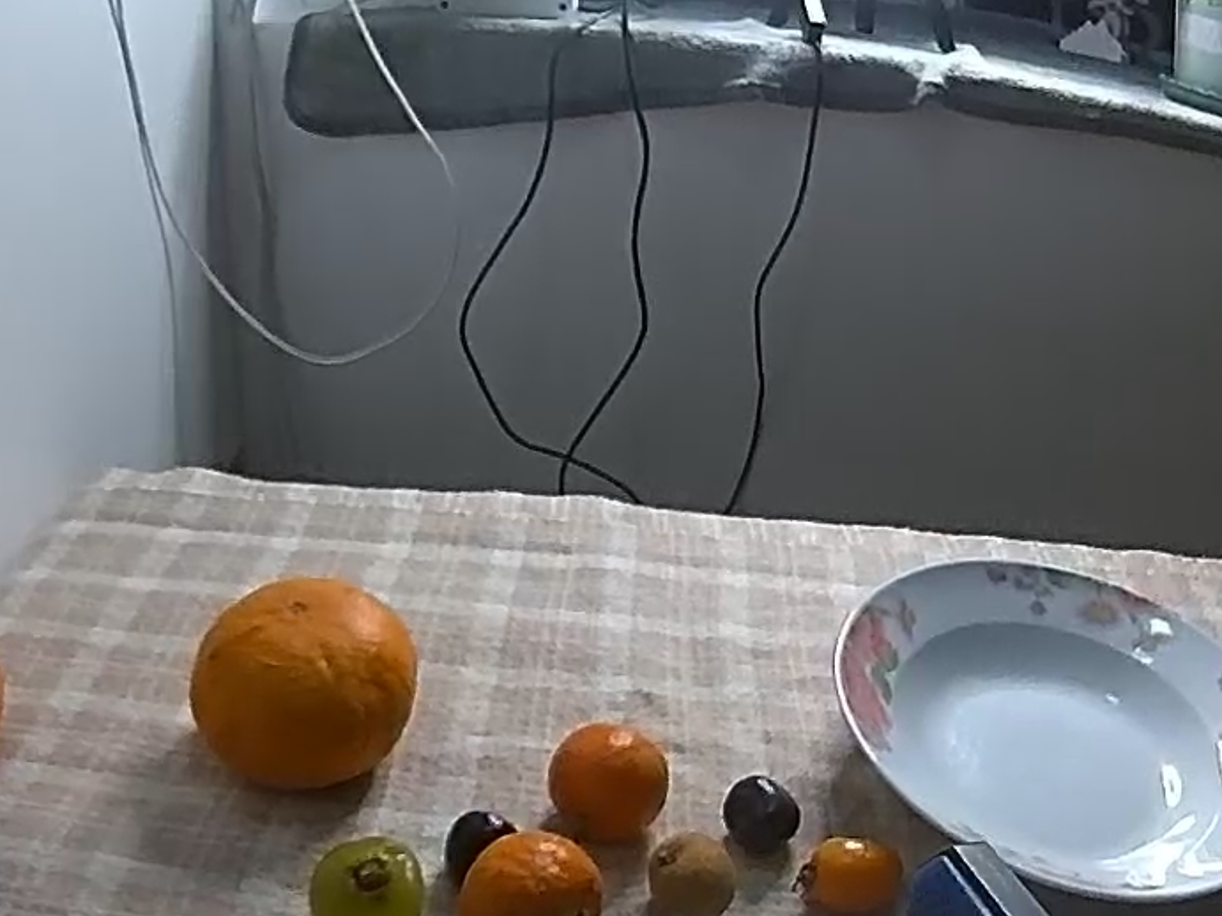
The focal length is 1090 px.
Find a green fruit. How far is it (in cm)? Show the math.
Location: (370, 892)
Edges: (308, 896), (425, 896)
Size in pixels = 425 − 308 = 117 px
Actual size ≈ 3.2 cm
Depth = focal length × actual size / size in pixels = 1090 × 3.2 / 117 = 29.8 cm
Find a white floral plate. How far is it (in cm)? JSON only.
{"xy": [1067, 748], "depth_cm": 34.7}
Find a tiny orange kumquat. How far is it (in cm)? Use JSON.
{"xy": [851, 874], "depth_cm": 29.2}
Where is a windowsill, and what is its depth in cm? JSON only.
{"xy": [651, 43], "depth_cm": 63.4}
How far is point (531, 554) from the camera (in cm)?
46.5
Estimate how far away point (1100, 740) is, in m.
0.35
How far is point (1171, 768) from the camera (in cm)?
32.7
